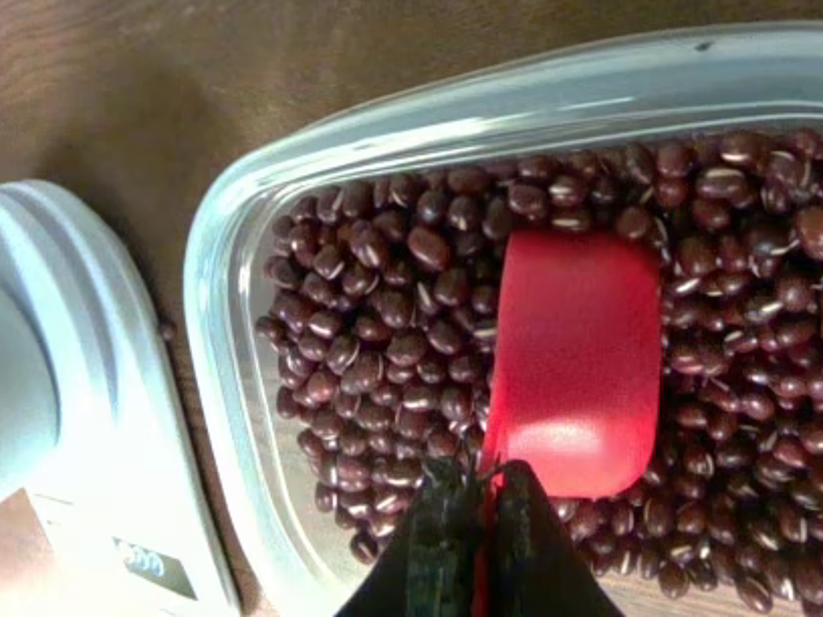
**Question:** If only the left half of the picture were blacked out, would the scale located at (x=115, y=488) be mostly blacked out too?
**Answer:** yes

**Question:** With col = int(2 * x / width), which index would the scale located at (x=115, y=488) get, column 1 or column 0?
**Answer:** column 0

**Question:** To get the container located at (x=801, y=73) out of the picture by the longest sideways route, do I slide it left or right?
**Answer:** left

